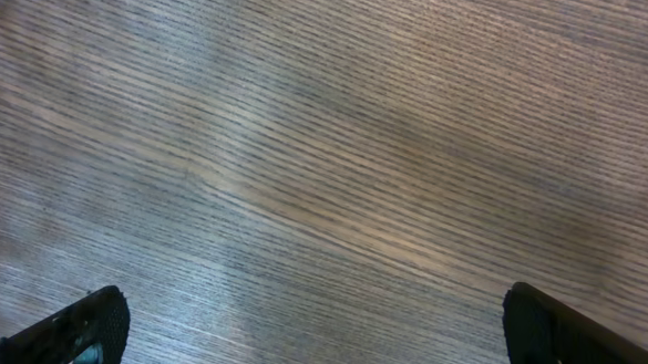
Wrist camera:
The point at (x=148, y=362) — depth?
approximately 15.6 centimetres
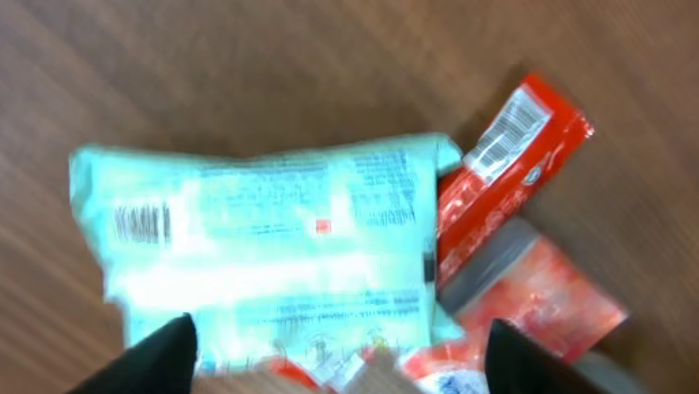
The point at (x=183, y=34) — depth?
approximately 14.8 centimetres
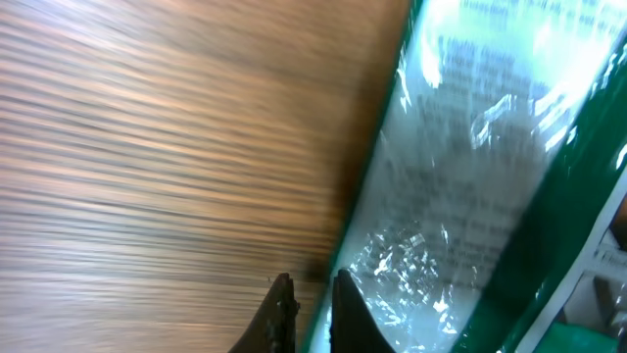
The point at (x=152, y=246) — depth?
approximately 9.5 centimetres
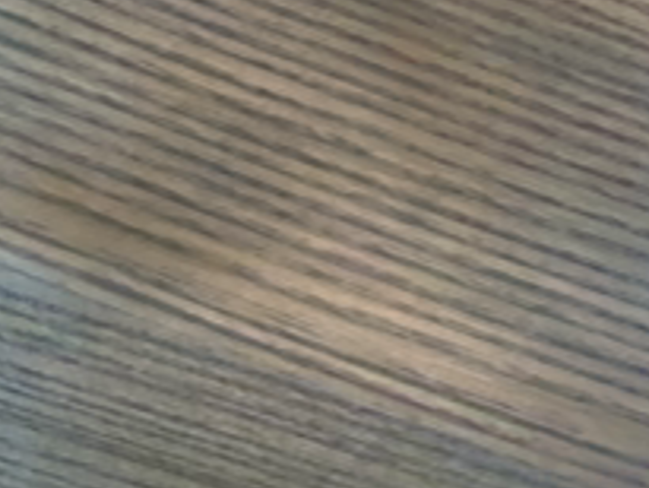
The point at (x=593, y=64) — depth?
approximately 14.1 centimetres
